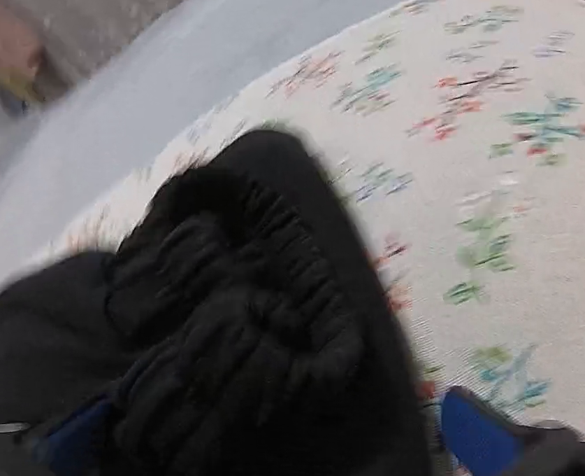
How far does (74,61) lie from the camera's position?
6.794ft

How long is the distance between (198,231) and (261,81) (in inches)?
9.13

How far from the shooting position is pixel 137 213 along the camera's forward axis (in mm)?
355

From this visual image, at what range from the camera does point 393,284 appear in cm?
17.0

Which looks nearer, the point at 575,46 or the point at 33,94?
the point at 575,46

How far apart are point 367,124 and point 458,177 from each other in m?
0.074

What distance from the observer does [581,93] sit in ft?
0.566

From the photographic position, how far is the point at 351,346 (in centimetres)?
13.5

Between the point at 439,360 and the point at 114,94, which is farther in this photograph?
the point at 114,94

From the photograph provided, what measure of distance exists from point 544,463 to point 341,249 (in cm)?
10.5

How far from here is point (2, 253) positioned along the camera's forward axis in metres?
0.582

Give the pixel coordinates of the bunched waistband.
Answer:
(236,292)

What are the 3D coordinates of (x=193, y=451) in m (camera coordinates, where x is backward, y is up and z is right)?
(-0.120, -0.053, -0.024)

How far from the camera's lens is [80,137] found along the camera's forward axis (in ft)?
2.289

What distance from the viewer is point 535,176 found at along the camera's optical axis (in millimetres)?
164

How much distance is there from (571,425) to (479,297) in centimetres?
5.0

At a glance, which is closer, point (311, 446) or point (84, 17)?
point (311, 446)

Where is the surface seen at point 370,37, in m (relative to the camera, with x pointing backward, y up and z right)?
(-0.318, 0.129, 0.050)
